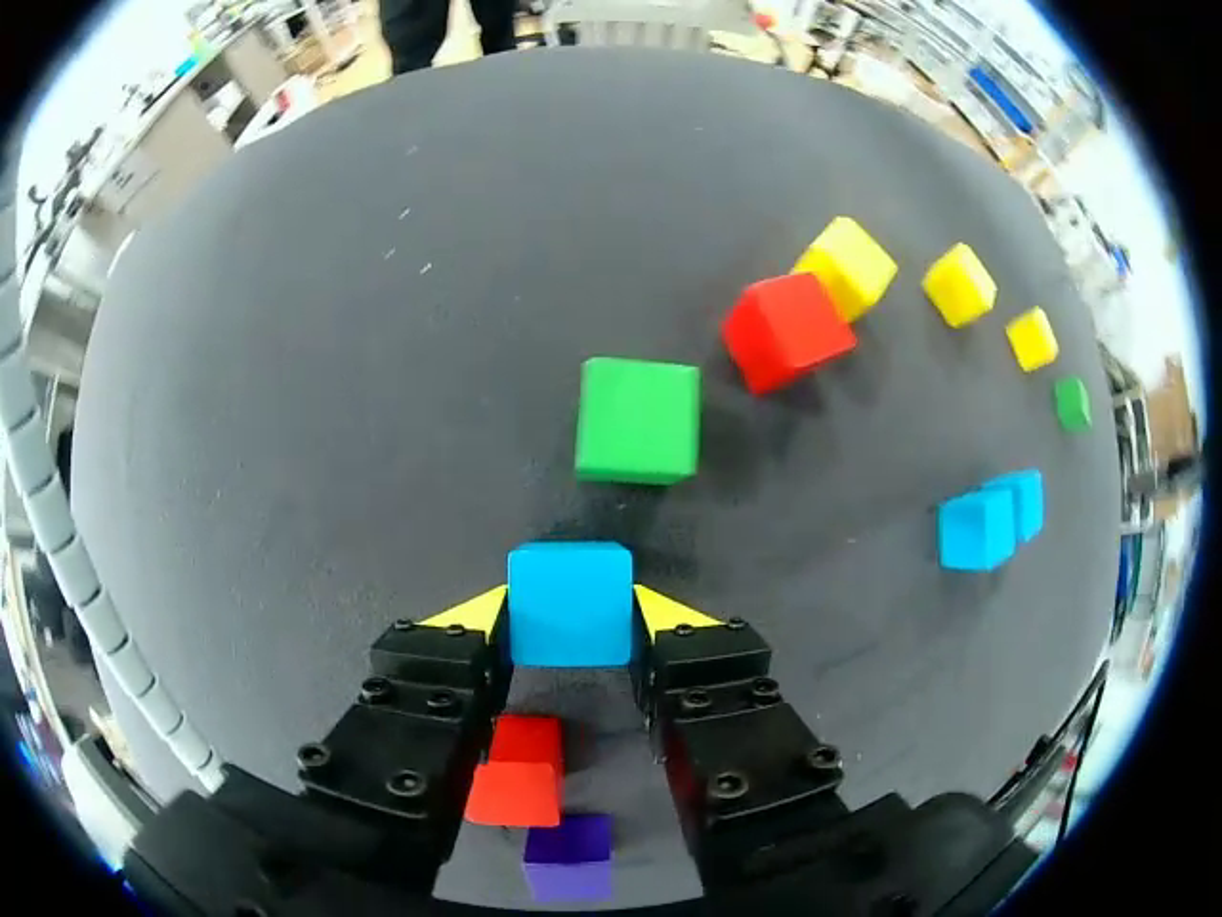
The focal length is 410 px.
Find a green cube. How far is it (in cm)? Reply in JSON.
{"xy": [638, 419], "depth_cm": 10.0}
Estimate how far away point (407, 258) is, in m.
0.143
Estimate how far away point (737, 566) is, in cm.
12.2
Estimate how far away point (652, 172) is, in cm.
15.0
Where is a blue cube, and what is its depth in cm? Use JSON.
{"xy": [569, 602], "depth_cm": 8.5}
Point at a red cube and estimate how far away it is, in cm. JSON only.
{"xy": [518, 768], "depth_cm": 8.3}
